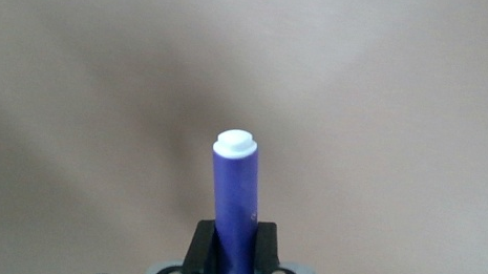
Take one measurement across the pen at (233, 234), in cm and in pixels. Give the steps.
True size ≈ 1.4 cm
Endpoints: (216, 234), (255, 234)
Apparent size = 255 − 216 = 39 px
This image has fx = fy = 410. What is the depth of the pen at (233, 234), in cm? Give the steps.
Distance = focal length × true size ÷ apparent size = 410 × 1.4 ÷ 39 = 14.7 cm
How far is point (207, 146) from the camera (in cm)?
32.4
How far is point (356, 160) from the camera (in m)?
0.334
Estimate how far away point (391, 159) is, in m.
0.336
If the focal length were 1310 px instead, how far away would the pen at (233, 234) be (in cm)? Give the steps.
Distance = focal length × true size ÷ apparent size = 1310 × 1.4 ÷ 39 = 47.0 cm
